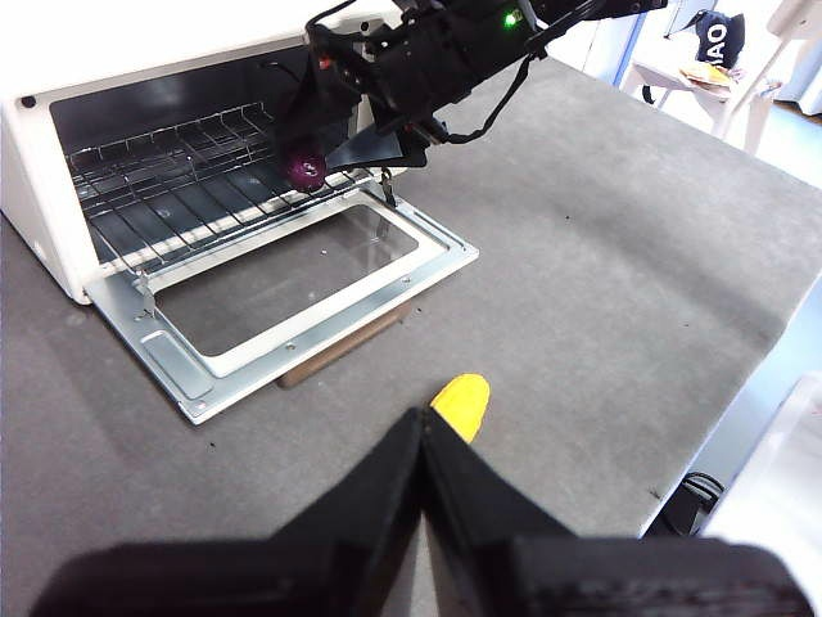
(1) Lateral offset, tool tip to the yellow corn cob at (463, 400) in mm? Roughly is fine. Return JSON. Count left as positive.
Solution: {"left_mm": -30}
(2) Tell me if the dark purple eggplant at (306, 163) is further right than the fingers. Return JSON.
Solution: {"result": false}
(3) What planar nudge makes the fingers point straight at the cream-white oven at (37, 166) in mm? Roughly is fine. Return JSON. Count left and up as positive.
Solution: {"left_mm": 243, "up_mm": 26}
